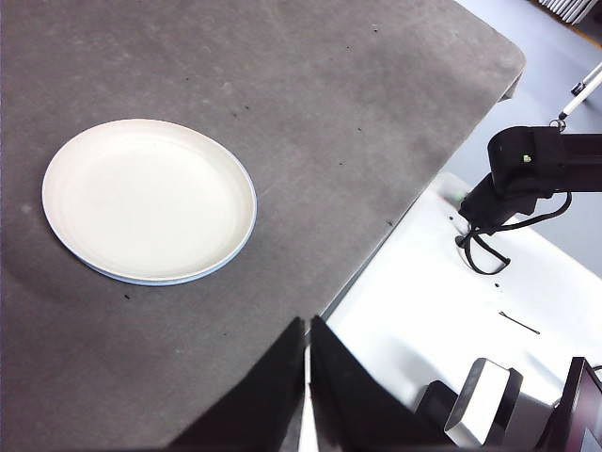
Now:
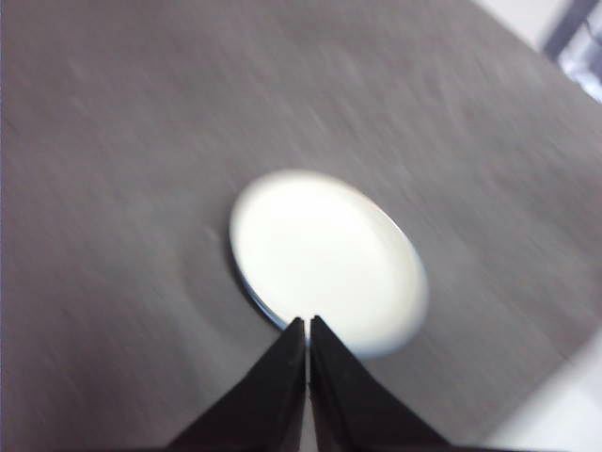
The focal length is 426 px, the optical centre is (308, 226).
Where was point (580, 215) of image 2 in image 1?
[398, 91]
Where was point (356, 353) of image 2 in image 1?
[206, 275]
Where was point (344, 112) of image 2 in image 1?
[151, 32]
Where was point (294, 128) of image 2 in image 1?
[97, 62]
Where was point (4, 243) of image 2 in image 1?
out of view
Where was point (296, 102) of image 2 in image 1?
[93, 31]
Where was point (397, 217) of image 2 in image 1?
[226, 136]
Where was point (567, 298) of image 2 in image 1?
[390, 171]
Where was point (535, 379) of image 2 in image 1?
[367, 249]
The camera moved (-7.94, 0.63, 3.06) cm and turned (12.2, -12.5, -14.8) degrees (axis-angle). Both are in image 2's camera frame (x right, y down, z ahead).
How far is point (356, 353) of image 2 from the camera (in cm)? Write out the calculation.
In image 1: (206, 275)
Lens distortion: small
Corrected for the turn = (206, 275) rotated by (-12.2, 12.5, 14.8) degrees = (277, 350)
Disparity in x = 277 - 356 = -79 px
Pixels from centre = 277 - 308 = -31 px
Depth = (focal length · move right - pixels from centre · move ahead) / disparity = (426 · (-7.94) - (-31) · 3.06) / (-79) = (-3382.44 - (-94.86)) / (-79) = -3287.58 / (-79) = 41.6 cm
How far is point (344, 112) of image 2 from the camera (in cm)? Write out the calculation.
In image 1: (151, 32)
Lens distortion: small
Corrected for the turn = (151, 32) rotated by (-12.2, 12.5, 14.8) degrees = (294, 120)
Disparity in x = 294 - 344 = -50 px
Pixels from centre = 294 - 308 = -14 px
Depth = (focal length · move right - pixels from centre · move ahead) / disparity = (426 · (-7.94) - (-14) · 3.06) / (-50) = (-3382.44 - (-42.84)) / (-50) = -3339.6 / (-50) = 66.8 cm
